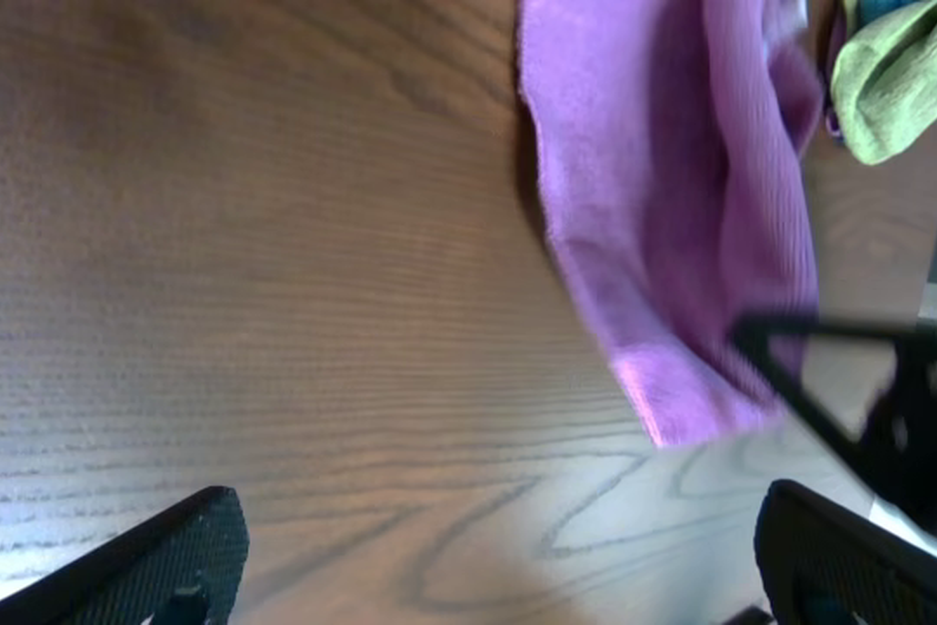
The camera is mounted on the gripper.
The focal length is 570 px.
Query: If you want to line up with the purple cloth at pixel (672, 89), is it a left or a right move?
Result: right
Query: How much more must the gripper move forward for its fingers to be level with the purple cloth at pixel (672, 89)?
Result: 27.3 centimeters
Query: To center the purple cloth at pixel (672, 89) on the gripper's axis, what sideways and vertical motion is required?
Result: 10.4 centimeters right and 4.6 centimeters up
